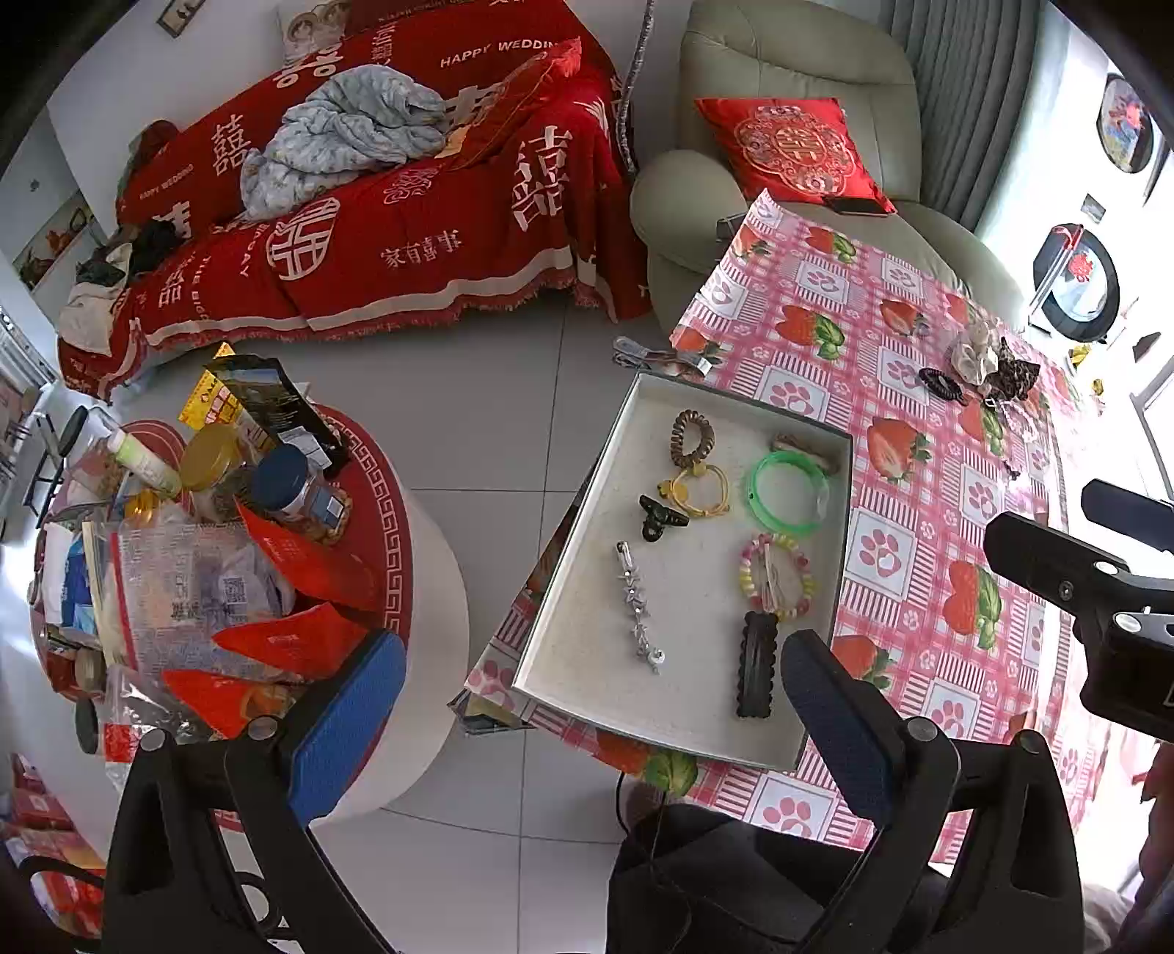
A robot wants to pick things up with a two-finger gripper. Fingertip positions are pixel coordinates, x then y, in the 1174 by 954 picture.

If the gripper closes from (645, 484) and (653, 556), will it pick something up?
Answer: Yes

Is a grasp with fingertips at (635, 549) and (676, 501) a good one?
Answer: Yes

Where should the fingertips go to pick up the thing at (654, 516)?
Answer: [[627, 495], [695, 540]]

